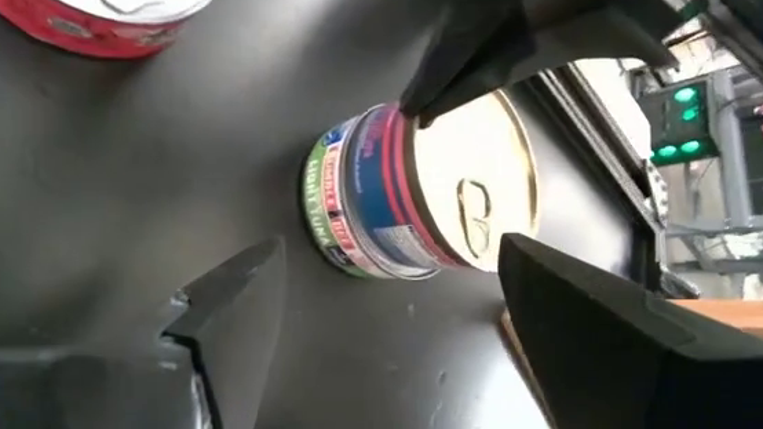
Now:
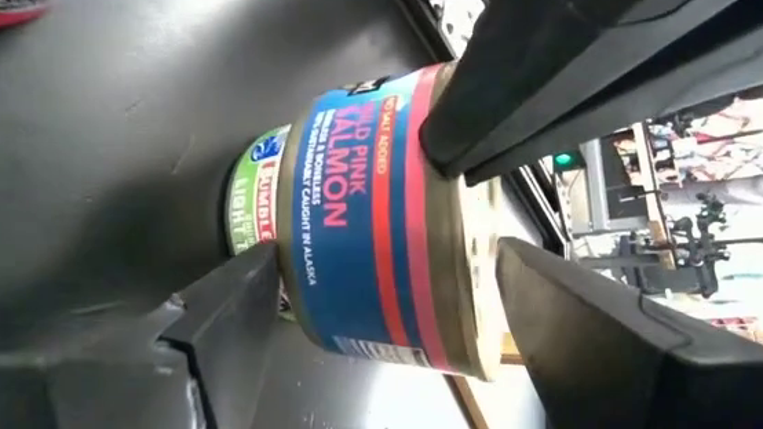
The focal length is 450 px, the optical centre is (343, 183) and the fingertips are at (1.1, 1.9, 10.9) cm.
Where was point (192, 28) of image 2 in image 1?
[278, 43]
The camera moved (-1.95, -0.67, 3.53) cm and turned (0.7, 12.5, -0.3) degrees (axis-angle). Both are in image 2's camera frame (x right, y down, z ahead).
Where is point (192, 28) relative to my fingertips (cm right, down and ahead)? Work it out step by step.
Same point in image 1: (278, 43)
Lens distortion: small, but the point shifts too little to triangulate reliably
Depth ≈ 17.5 cm
Right of the camera = (x - centre x) · depth / focal length = (192 - 343) · 17.5 / 450 = -5.9 cm
Down from the camera = (y - centre y) · depth / focal length = (28 - 183) · 17.5 / 450 = -6.0 cm
Offset = (right, down, depth) - fingertips = (-5.9, -6.0, 17.5) - (1.1, 1.9, 10.9) = (-7.0, -7.9, 6.6) cm
Between the fingers? no
